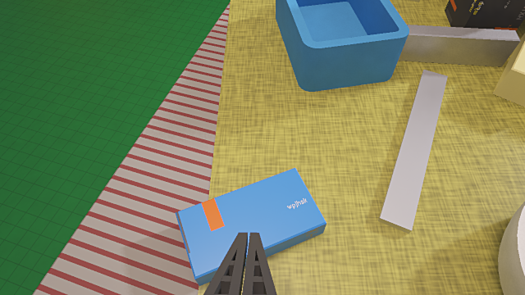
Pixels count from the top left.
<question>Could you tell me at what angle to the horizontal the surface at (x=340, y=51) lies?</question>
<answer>90 deg</answer>
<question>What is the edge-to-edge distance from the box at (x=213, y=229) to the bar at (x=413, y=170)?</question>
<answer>3.2 centimeters</answer>
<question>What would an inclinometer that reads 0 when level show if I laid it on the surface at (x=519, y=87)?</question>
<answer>90 deg</answer>
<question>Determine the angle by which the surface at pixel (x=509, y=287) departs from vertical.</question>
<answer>14 deg</answer>
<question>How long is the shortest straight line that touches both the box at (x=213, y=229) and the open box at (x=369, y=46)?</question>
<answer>7.6 centimeters</answer>
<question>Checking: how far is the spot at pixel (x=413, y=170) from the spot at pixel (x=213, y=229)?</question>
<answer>12.4 centimeters</answer>
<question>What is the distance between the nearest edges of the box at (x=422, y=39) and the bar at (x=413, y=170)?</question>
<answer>1.3 centimeters</answer>
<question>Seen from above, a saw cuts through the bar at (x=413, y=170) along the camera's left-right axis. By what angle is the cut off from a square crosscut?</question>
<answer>26 deg</answer>
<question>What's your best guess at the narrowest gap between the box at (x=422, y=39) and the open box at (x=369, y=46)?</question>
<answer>0.9 centimeters</answer>
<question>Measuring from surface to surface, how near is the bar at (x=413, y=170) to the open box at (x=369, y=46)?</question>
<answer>2.0 centimeters</answer>
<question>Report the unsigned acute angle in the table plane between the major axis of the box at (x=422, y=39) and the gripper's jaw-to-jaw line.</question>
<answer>5 deg</answer>
